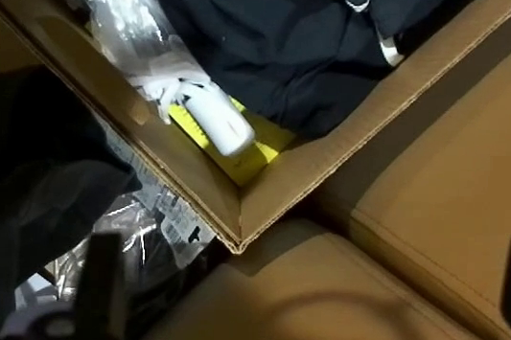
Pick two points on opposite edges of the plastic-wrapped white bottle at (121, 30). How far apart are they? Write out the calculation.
True size ≈ 5.5 cm
Opposite edges: (98, 46), (159, 5)
Apparent size = √((159 - 98)² + (46 - 5)²) = 73 px
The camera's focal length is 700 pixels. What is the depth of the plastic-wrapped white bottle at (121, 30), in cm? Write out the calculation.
Depth = focal length × true size / apparent size = 700 × 5.5 / 73 = 52.7 cm
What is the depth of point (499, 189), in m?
0.387
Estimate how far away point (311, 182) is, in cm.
44.3
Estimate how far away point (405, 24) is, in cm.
45.7
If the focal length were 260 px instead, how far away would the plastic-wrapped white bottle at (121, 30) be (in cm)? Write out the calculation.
Depth = focal length × true size / apparent size = 260 × 5.5 / 73 = 19.6 cm
